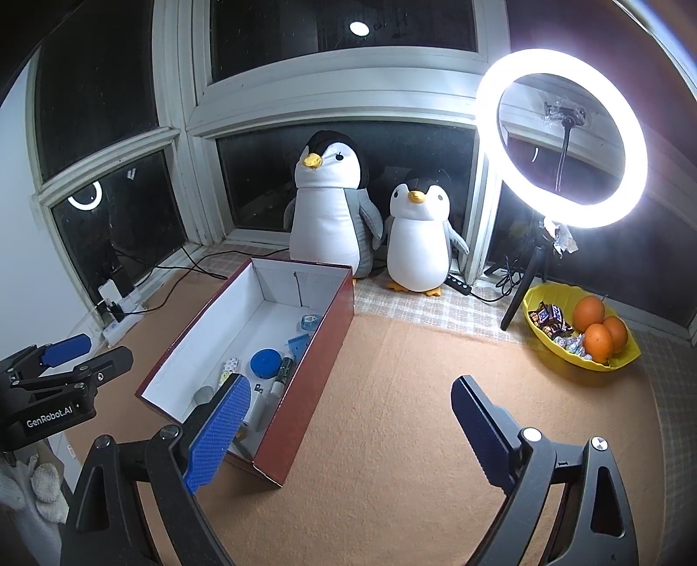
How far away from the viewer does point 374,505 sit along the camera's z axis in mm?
239

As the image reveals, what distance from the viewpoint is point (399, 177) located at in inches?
19.79

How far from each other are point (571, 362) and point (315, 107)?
637mm

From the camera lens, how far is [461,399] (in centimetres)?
9.7

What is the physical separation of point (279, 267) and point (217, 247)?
1.299 ft

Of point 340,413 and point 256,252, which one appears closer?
point 340,413

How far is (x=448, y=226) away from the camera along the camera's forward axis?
44.7 centimetres

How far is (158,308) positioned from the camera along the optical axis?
51.7cm

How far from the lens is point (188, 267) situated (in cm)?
64.4

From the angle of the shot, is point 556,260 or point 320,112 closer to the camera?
point 320,112

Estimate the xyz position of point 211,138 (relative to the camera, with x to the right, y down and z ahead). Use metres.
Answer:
(-0.370, -0.436, 0.548)

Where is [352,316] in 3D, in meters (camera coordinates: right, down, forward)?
(0.004, 0.024, 0.453)

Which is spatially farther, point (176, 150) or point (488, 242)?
point (176, 150)

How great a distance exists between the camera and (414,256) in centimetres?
45.8

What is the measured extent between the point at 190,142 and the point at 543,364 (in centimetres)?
93.9

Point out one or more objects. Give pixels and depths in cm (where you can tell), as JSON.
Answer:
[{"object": "yellow bowl", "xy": [538, 297], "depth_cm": 43.6}, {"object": "lit ring light", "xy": [562, 139]}]

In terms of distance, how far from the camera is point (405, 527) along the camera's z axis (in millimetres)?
213

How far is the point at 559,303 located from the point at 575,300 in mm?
42
